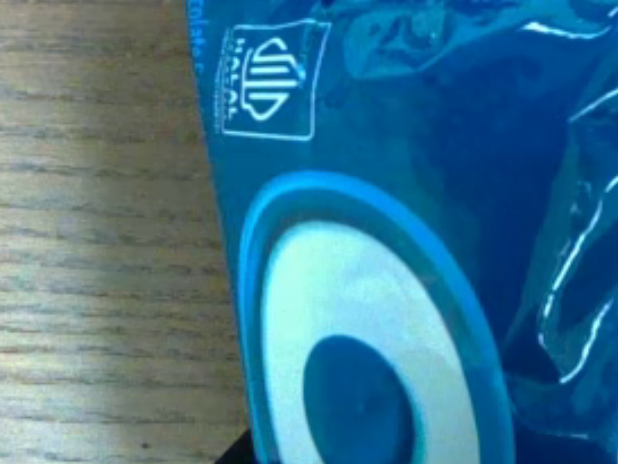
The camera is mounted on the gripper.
Please report the distance between the lens and point x=57, y=78. Use cm.
Answer: approx. 9.2 cm
Looking at this photo, what's the depth of point x=438, y=428, in cm?
Answer: approx. 6.2 cm
quick q: point x=293, y=408 farther from cam than point x=184, y=449?
Answer: nope
In this picture, how far from the camera is point x=268, y=442, in cm?
Answer: approx. 6.8 cm
distance camera point x=112, y=284
Use cm.
Answer: approx. 9.8 cm
distance camera point x=103, y=288
Use cm.
Answer: approx. 9.9 cm
If you measured straight from point x=268, y=442 to point x=438, y=428 with a ruler, what would you get, in cm?
Answer: approx. 1.6 cm
How far is point x=112, y=284 located from point x=184, y=449, in cm?
Answer: approx. 2.4 cm
